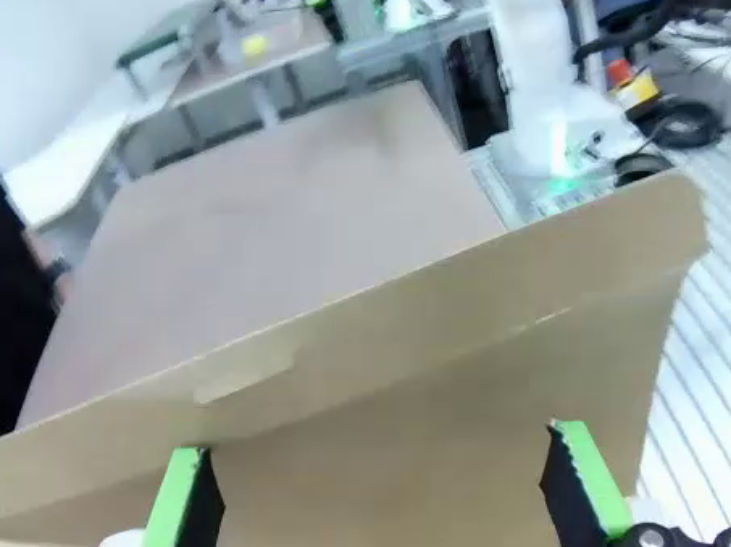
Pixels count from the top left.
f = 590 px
The point at (105, 52) is at a depth of 3.132 metres.
The estimated depth of the point at (99, 170) from the camera is 1.293 metres.
The point at (562, 189) and the point at (722, 515) differ in depth, and the closer of them is the point at (722, 515).
Of the point at (394, 157) and the point at (99, 179), the one nearer the lens is the point at (394, 157).
Looking through the camera, the point at (689, 108) is about 0.895 metres away.
